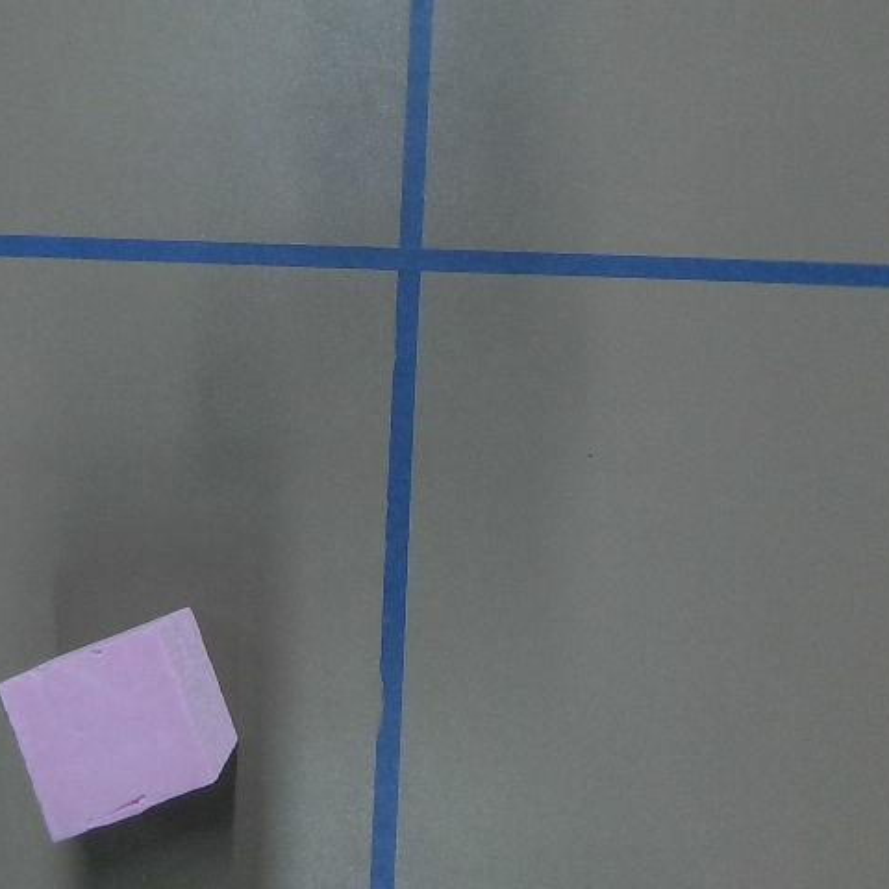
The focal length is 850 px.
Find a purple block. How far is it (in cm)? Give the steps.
Location: (121, 723)
Edges: (24, 761), (219, 689)
Apparent span = sqrt((219 - 24)^2 + (761 - 689)^2) = 208 px
Real span: about 7.8 cm
Depth = focal length * real span / apparent span = 850 * 7.8 / 208 = 31.9 cm
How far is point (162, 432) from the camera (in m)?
0.377
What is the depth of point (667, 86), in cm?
38.0
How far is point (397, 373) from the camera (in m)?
0.375
